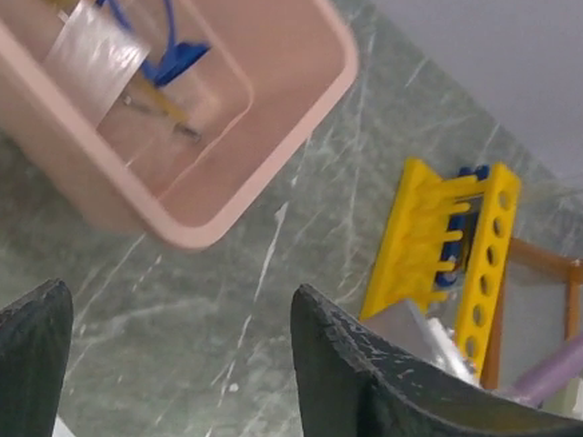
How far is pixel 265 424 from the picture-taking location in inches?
19.92

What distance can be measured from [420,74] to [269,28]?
1.069 feet

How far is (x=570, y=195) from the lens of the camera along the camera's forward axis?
89.7cm

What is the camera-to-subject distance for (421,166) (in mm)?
666

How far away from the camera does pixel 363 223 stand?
0.616 meters

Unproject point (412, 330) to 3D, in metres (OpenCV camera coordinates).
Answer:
(0.044, 0.042, 0.224)

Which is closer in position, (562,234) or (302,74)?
(302,74)

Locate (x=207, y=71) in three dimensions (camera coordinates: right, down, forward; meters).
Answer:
(-0.072, -0.125, 0.487)

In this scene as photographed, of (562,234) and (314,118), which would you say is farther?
(562,234)

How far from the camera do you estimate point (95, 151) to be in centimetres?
28.4

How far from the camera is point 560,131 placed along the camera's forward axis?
0.793 meters

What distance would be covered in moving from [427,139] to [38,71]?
0.514 m

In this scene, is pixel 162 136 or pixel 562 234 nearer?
pixel 162 136

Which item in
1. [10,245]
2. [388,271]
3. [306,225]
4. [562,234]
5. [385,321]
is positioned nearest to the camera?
[385,321]

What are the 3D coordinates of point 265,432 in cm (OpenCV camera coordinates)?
(-2.4, 18.7, 50.5)

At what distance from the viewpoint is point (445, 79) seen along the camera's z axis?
2.435 feet

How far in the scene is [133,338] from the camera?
43.7 cm

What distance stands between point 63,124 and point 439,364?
0.202 metres

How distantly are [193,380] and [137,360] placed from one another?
0.054m

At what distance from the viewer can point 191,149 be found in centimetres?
47.1

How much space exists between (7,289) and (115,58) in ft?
0.591

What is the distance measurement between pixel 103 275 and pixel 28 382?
337 mm

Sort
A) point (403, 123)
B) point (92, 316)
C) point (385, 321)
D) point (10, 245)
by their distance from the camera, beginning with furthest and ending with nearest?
point (403, 123), point (92, 316), point (10, 245), point (385, 321)
